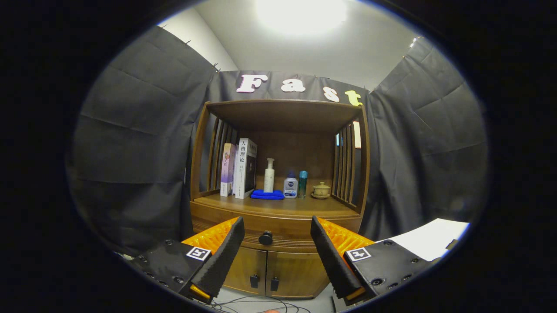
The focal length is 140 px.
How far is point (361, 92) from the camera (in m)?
1.42
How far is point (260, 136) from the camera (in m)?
0.77
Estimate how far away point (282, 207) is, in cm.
45.3
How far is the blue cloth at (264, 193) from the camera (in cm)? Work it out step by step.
Actual span ≈ 13.1 cm
Edge pixels: (252, 193), (284, 195)
Span in pixels = sqrt((284 - 252)^2 + (195 - 193)^2) = 32 px
Distance = focal length * actual span / span in pixels = 140 * 13.1 / 32 = 57.3 cm
